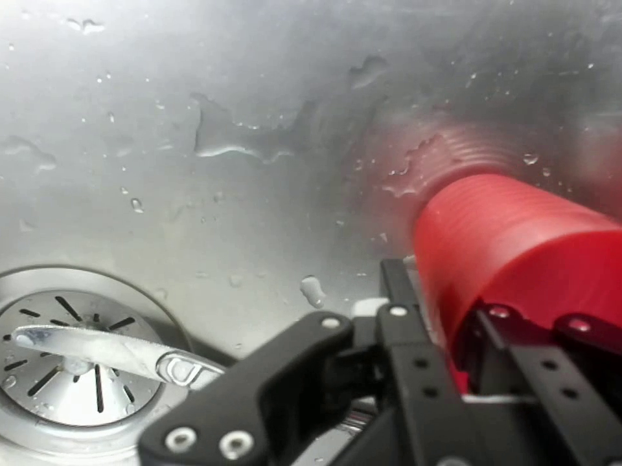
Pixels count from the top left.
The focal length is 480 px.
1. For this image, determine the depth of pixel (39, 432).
254 mm
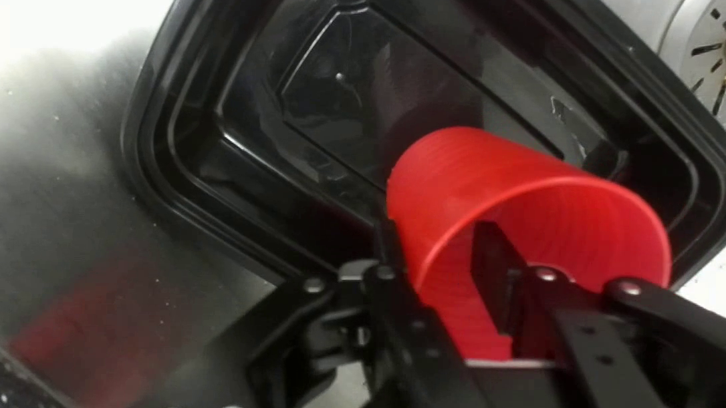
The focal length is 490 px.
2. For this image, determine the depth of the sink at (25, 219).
144 mm
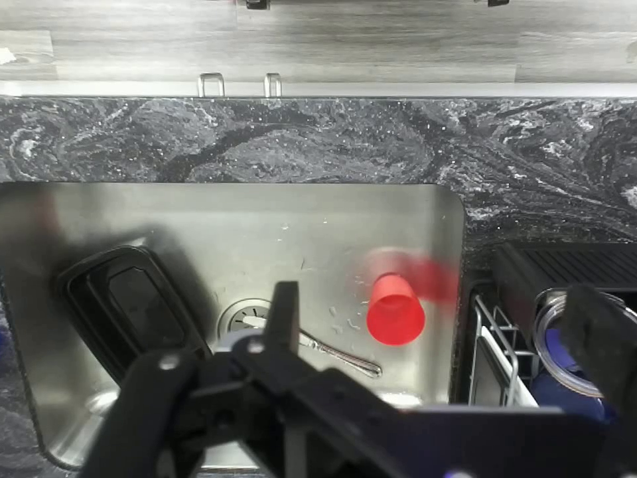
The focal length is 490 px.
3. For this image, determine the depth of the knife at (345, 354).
751 mm
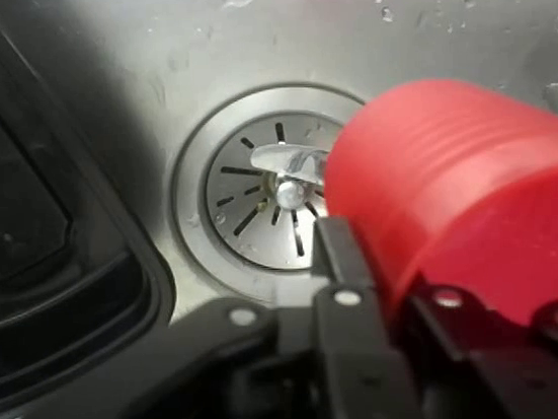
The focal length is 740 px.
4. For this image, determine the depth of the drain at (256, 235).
368 mm
